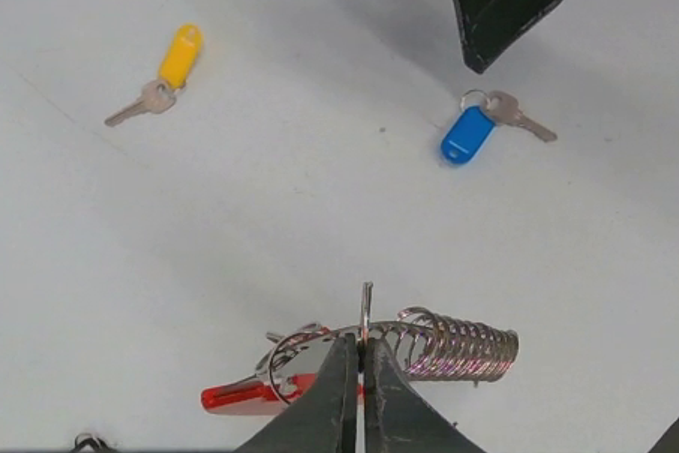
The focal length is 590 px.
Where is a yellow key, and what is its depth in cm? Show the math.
Position in the image: (188, 41)
Edges: (168, 83), (195, 26)
Span in the image = √((195 - 168)² + (83 - 26)²) = 63 px
True span ≈ 4.4 cm
Distance from the camera = focal length × true span / span in the image = 590 × 4.4 / 63 = 41.2 cm
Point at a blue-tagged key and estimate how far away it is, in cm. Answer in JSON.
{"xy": [471, 131], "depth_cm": 37.4}
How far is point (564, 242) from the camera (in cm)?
35.3
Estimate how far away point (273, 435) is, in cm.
8.8
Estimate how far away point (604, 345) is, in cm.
33.2
